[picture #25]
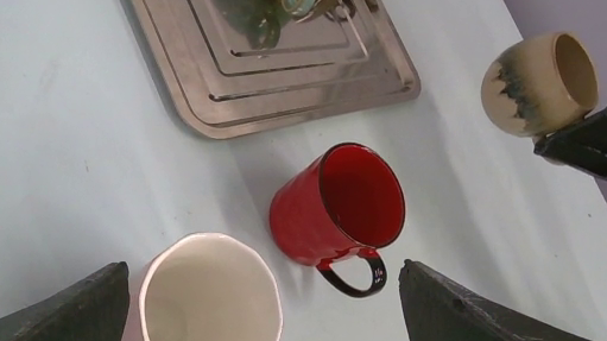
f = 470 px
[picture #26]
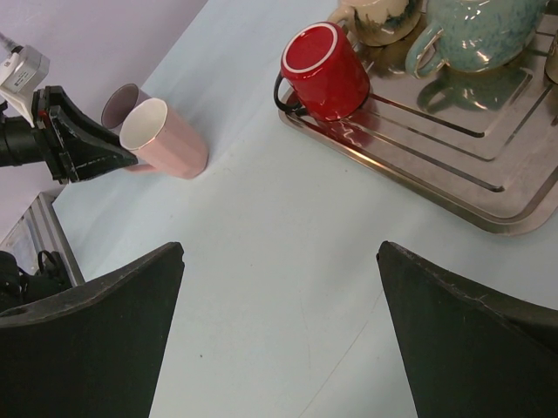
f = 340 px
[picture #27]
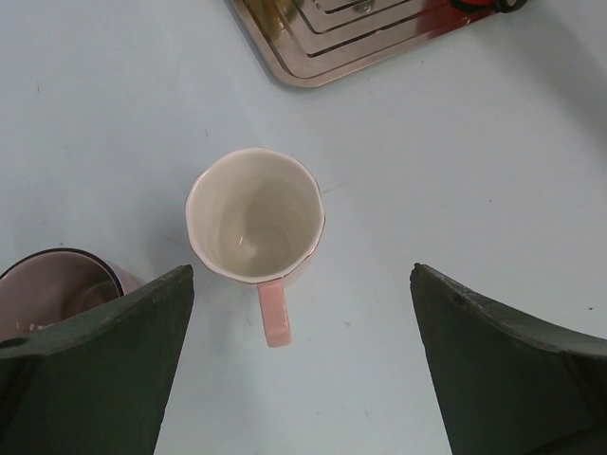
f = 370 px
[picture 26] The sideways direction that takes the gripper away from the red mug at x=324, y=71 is left.
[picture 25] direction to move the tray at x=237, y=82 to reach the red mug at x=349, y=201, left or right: right
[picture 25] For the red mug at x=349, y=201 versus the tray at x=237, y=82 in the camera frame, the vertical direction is down.
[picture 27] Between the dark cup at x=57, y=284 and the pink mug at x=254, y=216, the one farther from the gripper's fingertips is the dark cup.
